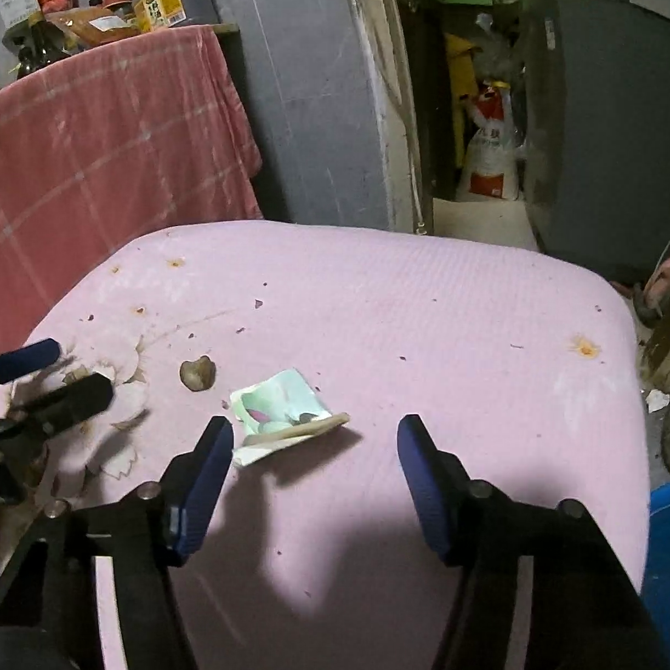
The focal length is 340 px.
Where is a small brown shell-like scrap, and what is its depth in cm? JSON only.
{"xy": [197, 371], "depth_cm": 16.2}
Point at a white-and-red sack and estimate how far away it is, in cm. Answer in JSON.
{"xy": [490, 155], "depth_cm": 106.4}
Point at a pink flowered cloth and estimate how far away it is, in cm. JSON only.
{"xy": [426, 320], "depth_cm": 15.4}
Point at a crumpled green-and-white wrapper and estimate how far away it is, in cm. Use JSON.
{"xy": [282, 415], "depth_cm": 13.9}
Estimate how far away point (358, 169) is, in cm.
53.2
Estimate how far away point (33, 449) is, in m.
0.09
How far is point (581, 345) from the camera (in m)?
0.12
